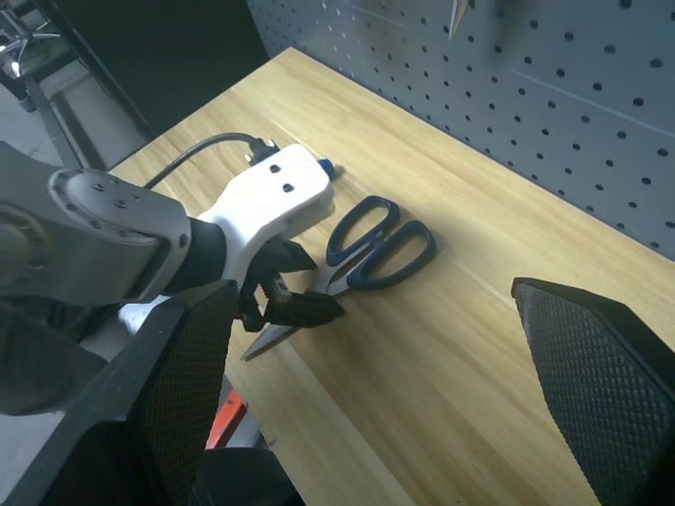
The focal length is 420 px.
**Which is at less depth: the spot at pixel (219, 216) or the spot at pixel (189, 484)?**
spot at pixel (189, 484)

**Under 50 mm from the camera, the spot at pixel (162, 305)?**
nope

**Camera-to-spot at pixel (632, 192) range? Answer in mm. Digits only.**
264

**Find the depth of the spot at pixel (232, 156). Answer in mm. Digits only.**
465

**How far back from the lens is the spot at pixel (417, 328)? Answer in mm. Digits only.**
301

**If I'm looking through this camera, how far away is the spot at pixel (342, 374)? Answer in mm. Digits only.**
298

